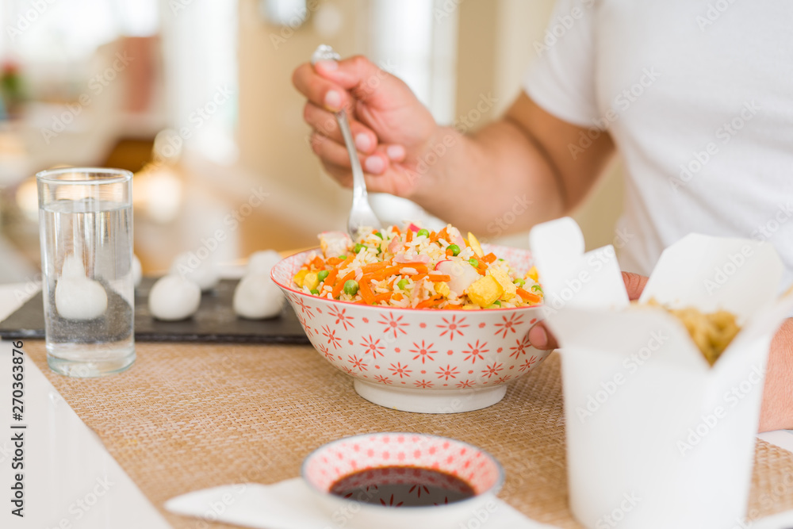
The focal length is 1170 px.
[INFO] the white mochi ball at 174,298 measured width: 36 mm
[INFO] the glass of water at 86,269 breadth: 54 mm
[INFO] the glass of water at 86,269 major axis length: 126 mm
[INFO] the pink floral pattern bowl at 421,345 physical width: 133 mm
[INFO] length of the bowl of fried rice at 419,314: 160 mm
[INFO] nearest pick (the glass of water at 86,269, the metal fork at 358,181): the glass of water
